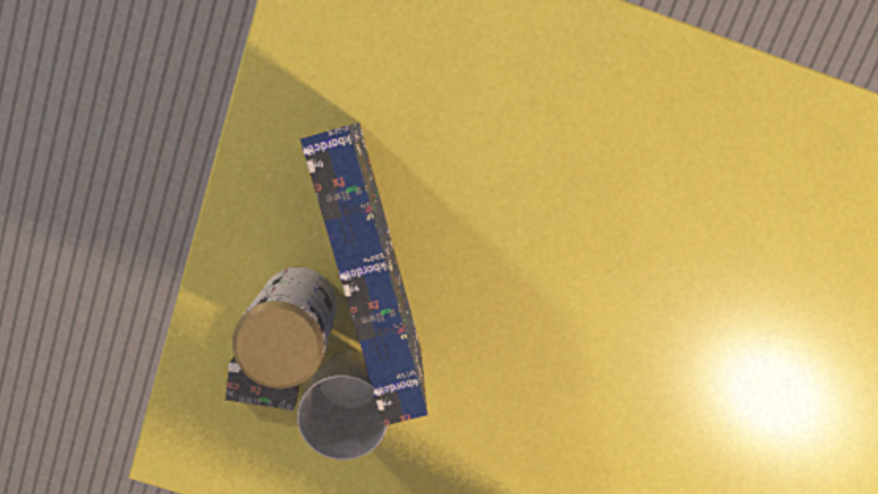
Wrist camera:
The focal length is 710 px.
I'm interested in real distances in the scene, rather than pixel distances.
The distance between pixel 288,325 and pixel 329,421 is 14.5 cm.
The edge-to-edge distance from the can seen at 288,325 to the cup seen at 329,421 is 1.4 cm.
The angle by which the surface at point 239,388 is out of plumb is 90°.
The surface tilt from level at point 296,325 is 1°.
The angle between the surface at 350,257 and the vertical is 90°.
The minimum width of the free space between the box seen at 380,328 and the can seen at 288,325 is 2.8 cm.
